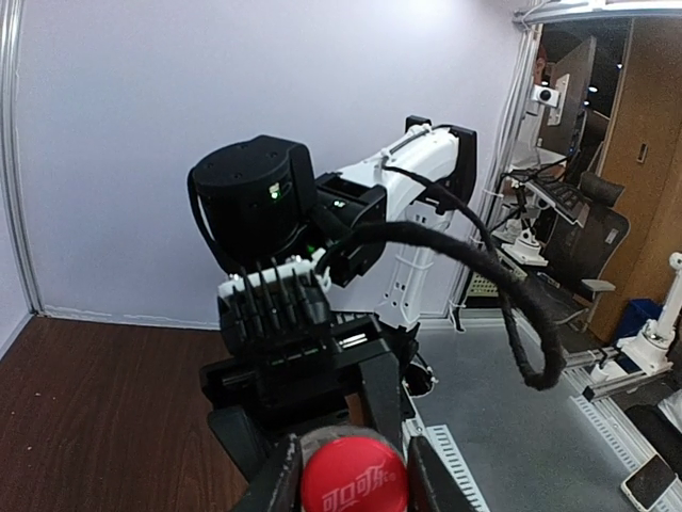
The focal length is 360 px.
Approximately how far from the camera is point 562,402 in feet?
2.079

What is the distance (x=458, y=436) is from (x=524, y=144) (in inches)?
24.34

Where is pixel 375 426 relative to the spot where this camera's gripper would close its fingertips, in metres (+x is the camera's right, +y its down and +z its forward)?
(0.011, 0.020, 0.061)

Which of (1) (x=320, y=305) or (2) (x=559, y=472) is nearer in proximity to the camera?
(1) (x=320, y=305)

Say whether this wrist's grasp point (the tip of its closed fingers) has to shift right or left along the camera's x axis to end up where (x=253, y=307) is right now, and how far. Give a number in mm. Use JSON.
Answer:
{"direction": "left", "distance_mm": 31}

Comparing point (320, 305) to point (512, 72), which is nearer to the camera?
point (320, 305)

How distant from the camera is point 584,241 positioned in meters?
1.812

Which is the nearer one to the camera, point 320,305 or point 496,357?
point 320,305

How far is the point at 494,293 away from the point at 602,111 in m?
2.488

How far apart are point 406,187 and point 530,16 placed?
0.548 meters

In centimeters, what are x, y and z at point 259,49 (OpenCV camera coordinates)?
(-15.6, -37.2, 52.5)

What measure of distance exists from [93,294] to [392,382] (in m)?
0.762

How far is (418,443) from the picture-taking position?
8.6cm

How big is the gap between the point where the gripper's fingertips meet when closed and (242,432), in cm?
7.9

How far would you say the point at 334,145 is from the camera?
63.2 centimetres

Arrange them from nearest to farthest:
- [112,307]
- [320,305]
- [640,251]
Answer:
[320,305], [112,307], [640,251]

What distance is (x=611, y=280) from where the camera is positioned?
219.0 centimetres

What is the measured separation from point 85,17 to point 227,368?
2.261 feet

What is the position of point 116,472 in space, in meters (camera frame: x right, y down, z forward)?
(-0.319, 0.279, 0.363)

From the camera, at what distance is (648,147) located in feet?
6.025

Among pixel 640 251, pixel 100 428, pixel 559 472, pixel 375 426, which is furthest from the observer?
pixel 640 251

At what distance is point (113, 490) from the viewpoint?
338 mm

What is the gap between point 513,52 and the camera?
60.3 centimetres

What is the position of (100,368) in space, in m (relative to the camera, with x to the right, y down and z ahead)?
(-0.444, 0.180, 0.515)

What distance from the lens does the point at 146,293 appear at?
2.227 ft

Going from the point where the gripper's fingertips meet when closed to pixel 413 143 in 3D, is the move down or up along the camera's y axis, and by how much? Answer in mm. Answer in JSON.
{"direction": "up", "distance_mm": 190}

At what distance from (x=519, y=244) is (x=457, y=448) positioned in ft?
3.310
